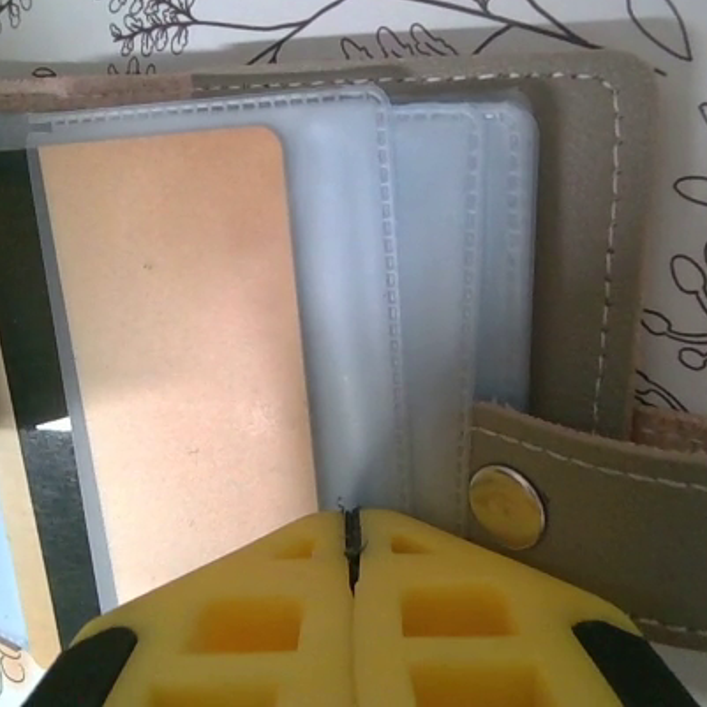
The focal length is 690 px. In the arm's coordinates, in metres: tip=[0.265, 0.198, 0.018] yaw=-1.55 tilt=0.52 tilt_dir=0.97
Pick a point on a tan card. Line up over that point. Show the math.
Tan card: pixel (170, 355)
Going straight down, the gripper lands at: (374, 520)
Error right in the picture ≈ -0.023 m
Error up in the picture ≈ 0.026 m
Picture right, in the arm's axes = (cos(yaw), sin(yaw)) = (cos(-1.55), sin(-1.55)) = (0.021, -1.000)
Picture up, in the arm's axes = (-sin(yaw), cos(yaw)) = (1.000, 0.021)
Move = error right × picture right + error up × picture up = -0.023 × (0.021, -1.000) + 0.026 × (1.000, 0.021) = (0.026, 0.024) m
Target = tip + move = (0.265, 0.198) + (0.026, 0.024) = (0.291, 0.222) m
Length of the move = √(0.026² + 0.024²) = 0.035 m
Lined up before the move (within 0.02 m)? 0.035 ≥ 0.02, so no
